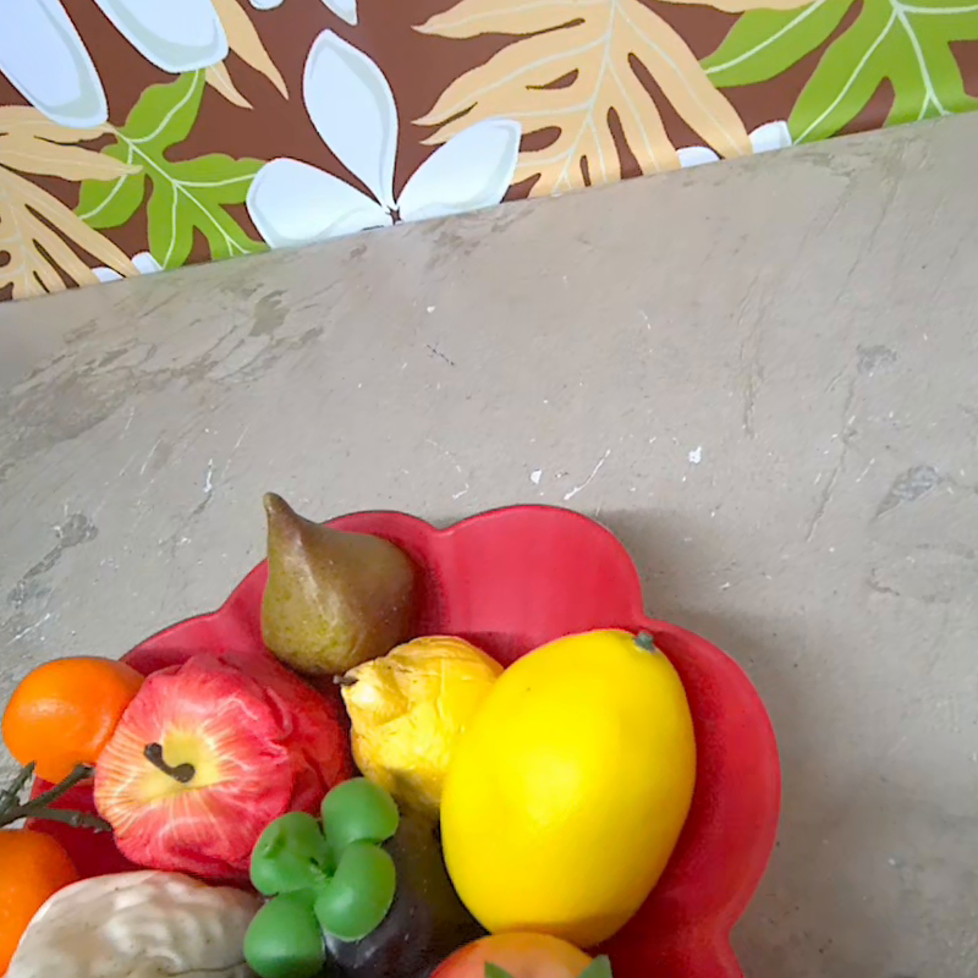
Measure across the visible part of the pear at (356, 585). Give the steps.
Real span ≈ 4.8 cm
Opposite edges: (267, 583), (415, 587)
Span in pixels = √((415 − 267)² + (587 − 583)²) = 148 px
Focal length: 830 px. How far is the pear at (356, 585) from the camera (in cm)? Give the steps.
Depth = focal length × real span / span in pixels = 830 × 4.8 / 148 = 26.9 cm
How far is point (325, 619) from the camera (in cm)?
26.2
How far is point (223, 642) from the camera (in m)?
0.302
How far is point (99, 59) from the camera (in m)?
0.557
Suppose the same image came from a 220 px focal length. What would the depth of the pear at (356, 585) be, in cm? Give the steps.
Depth = focal length × real span / span in pixels = 220 × 4.8 / 148 = 7.1 cm
